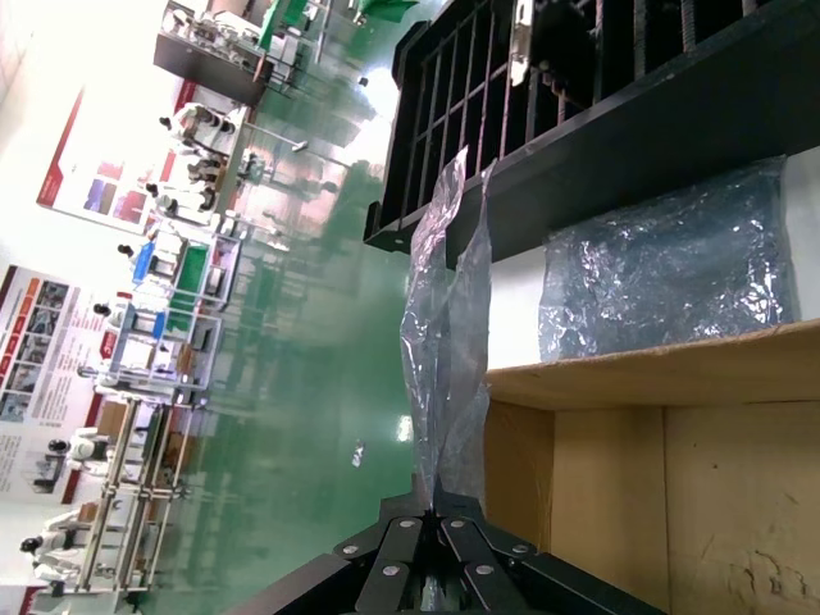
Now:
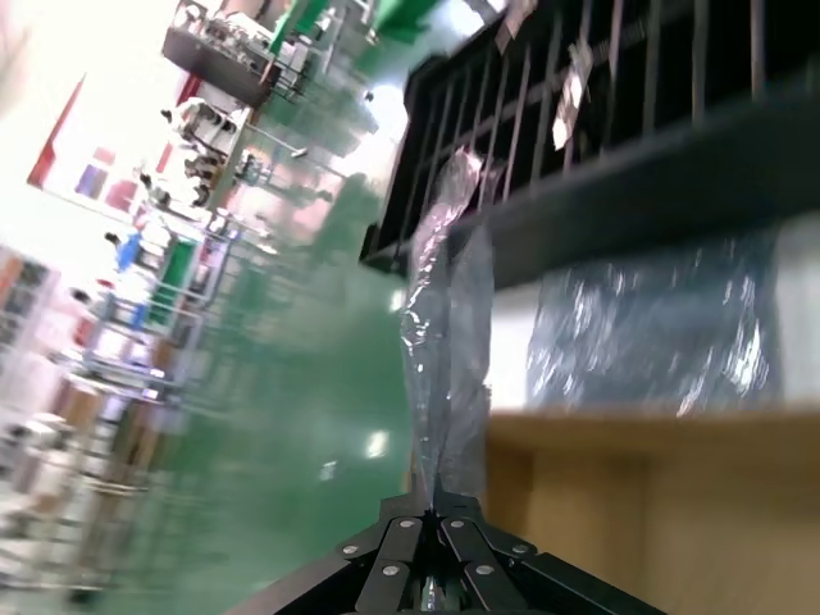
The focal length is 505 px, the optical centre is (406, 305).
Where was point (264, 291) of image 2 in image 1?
[279, 288]
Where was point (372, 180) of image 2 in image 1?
[374, 166]
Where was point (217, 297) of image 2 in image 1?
[233, 299]
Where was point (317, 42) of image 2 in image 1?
[306, 33]
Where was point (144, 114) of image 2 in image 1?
[143, 124]
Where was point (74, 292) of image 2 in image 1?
[95, 306]
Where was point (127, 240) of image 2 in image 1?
[140, 250]
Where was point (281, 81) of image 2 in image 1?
[274, 76]
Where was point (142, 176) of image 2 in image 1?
[148, 186]
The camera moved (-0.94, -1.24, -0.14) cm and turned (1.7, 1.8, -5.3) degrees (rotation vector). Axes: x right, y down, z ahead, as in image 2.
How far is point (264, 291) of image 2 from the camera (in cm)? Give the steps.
In image 1: (279, 288)
Lens distortion: small
Without the rotation = (279, 288) rotated by (-1.7, -1.8, 5.3) degrees = (264, 290)
Parallax in y = 290 - 291 = -1 px, too small to triangulate
Depth ≈ 475.0 cm
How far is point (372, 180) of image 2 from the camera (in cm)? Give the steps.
In image 1: (374, 166)
Lens distortion: small
Without the rotation = (374, 166) rotated by (-1.7, -1.8, 5.3) degrees = (371, 179)
Parallax in x = 371 - 372 = -1 px, too small to triangulate
Depth ≈ 349.8 cm
